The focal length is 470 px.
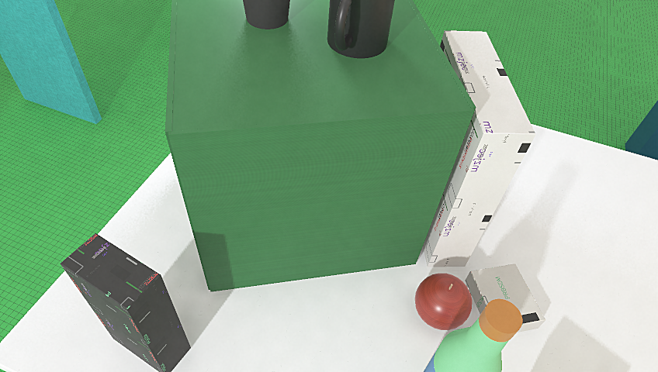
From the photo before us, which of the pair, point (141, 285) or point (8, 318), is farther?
point (8, 318)

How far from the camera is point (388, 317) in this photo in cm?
62.1

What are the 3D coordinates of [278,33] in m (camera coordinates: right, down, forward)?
(-0.056, -0.171, 0.527)

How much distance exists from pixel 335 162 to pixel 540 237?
41.3 centimetres

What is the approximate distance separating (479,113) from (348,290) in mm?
295

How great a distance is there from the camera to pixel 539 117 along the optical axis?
1.90m

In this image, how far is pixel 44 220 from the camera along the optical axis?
142.8 centimetres

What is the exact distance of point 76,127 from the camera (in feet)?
5.57

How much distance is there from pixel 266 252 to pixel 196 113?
0.707ft

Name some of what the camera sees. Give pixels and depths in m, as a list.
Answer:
- box [479,151]: 0.497 m

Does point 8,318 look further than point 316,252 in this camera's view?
Yes

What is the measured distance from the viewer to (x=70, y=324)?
58.9cm

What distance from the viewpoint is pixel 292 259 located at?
60.5 centimetres

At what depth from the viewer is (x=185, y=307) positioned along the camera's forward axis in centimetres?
61.3

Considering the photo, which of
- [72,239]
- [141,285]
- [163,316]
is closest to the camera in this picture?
[141,285]

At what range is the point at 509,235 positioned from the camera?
2.364 ft

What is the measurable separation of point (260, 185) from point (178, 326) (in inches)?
7.43

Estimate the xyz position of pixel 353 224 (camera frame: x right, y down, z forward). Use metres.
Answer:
(0.030, 0.047, 0.571)
